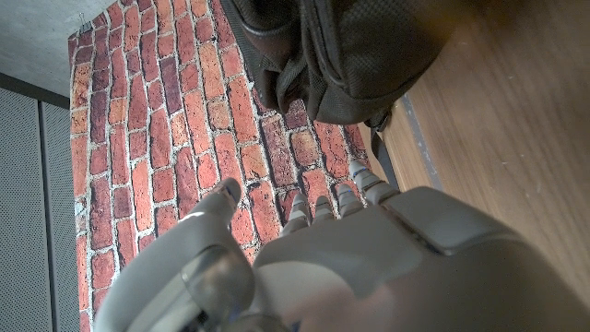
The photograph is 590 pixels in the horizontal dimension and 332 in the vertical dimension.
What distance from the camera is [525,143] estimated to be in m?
0.119

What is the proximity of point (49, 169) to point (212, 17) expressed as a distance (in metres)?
1.230

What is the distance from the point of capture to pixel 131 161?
2.022 ft

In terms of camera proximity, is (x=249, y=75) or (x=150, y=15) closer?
(x=249, y=75)

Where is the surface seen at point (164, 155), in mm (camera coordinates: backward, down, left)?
(-606, -43, 373)

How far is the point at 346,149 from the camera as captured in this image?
0.508 meters

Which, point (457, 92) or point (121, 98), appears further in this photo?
point (121, 98)

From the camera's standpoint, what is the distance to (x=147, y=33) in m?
0.725

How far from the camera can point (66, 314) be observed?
99.3 cm

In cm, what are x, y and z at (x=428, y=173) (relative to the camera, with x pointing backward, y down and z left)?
(-23.6, 0.3, -15.9)

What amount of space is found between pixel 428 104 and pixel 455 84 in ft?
0.141

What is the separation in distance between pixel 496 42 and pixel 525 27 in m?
0.017

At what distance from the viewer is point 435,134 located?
201mm

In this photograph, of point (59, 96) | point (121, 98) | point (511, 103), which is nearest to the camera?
point (511, 103)

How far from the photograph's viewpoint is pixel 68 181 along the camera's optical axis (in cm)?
117.4

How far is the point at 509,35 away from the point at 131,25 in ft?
3.428

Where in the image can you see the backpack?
[346,51]

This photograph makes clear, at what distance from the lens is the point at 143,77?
68.4 cm
